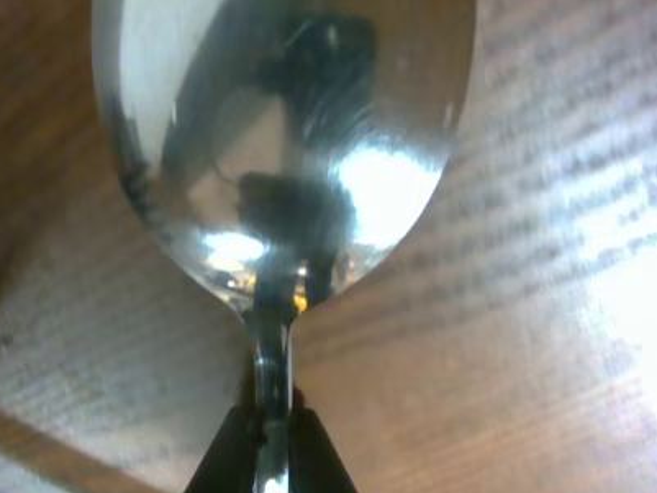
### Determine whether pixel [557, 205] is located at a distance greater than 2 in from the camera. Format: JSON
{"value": true}

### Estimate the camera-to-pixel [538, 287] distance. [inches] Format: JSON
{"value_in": 3.5}

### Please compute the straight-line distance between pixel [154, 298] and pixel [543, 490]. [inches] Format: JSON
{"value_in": 3.4}

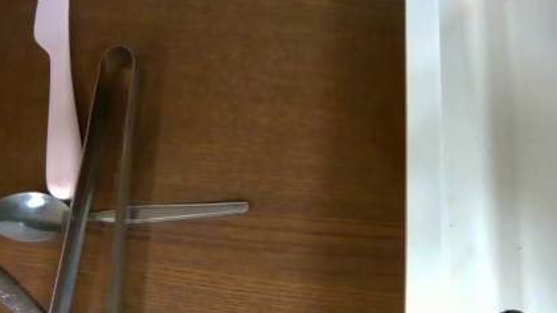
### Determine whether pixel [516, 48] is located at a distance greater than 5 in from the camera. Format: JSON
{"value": true}

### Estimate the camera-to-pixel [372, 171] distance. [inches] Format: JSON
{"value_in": 9.9}

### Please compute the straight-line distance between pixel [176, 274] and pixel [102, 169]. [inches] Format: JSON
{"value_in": 3.0}

